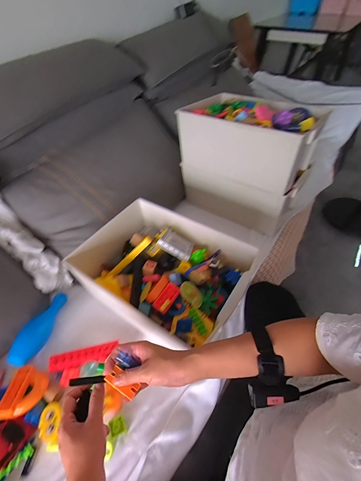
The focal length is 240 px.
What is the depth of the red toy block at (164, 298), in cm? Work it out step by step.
Edge pixels: (175, 285), (157, 311)
True size ~ 7.4 cm
Size in the image = sqrt((175 - 157)**2 + (311 - 285)**2) = 32 px
Distance = focal length * true size / size in the image = 240 * 7.4 / 32 = 55.5 cm
